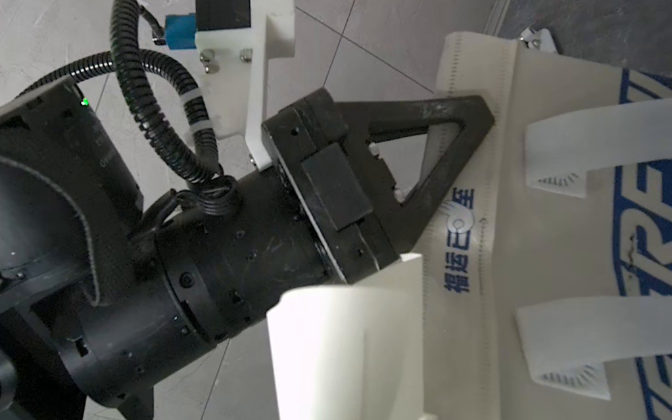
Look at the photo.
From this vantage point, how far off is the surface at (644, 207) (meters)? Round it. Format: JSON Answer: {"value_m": 0.21}
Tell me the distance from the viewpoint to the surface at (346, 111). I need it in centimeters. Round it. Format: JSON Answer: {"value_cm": 19}
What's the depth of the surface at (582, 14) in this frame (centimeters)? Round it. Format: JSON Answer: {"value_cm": 51}
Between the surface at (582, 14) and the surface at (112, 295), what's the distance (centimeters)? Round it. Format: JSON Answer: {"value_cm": 55}
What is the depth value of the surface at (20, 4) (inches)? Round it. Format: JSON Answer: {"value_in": 17}
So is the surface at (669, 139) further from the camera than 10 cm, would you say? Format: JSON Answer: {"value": true}
